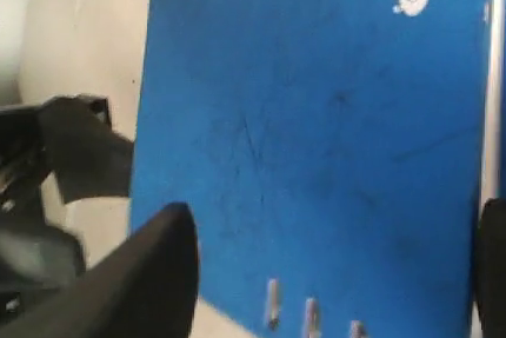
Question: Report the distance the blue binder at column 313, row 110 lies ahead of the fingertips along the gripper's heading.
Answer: 3.5 cm.

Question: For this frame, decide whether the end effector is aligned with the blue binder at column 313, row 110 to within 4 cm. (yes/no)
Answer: Yes.

